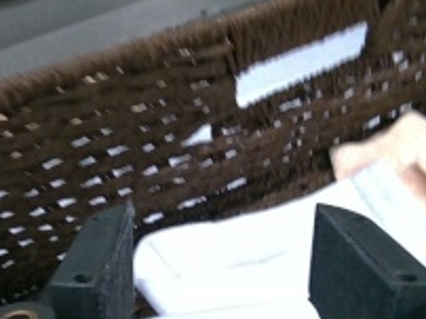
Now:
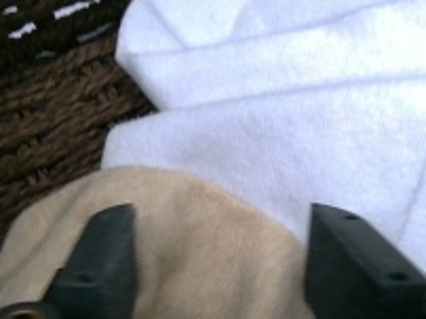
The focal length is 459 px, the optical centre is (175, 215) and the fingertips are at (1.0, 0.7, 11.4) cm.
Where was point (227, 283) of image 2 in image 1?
out of view
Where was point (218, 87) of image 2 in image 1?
[196, 302]
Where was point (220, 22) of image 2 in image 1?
[197, 257]
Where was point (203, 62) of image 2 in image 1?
[187, 285]
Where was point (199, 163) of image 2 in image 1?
out of view
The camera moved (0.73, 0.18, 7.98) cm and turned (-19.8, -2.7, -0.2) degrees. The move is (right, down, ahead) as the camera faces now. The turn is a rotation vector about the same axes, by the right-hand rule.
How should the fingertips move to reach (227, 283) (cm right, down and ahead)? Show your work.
In image 1: out of view, so can't triangulate
Depth ≈ 10.9 cm
Right of the camera = (x - centre x) · depth / focal length = (227 - 175) · 10.9 / 459 = 1.2 cm
Down from the camera = (y - centre y) · depth / focal length = (283 - 215) · 10.9 / 459 = 1.6 cm
Offset = (right, down, depth) - fingertips = (1.2, 1.6, 10.9) - (1.0, 0.7, 11.4) = (0.2, 0.9, -0.5) cm
If I closed now, would that point be between the fingertips? yes
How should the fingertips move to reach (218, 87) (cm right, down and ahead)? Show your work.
In image 1: (196, 302)
Lens distortion: small
With the camera's turn undone = (196, 302) rotated by (19.8, 2.7, 0.2) degrees = (218, 142)
Disparity in y = 142 - 87 = 55 px
Pixels from centre = 142 - 215 = -73 px
Depth = (focal length · move down - pixels from centre · move ahead) / disparity = (459 · 0.18 - (-73) · 7.98) / 55 = (82.62 - (-582.54)) / 55 = 665.16 / 55 = 12.1 cm
Right of the camera = (x - centre x) · depth / focal length = (218 - 175) · 12.1 / 459 = 1.1 cm
Down from the camera = (y - centre y) · depth / focal length = (87 - 215) · 12.1 / 459 = -3.4 cm
Offset = (right, down, depth) - fingertips = (1.1, -3.4, 12.1) - (1.0, 0.7, 11.4) = (0.1, -4.1, 0.7) cm
If I closed now, would that point be between the fingertips? no
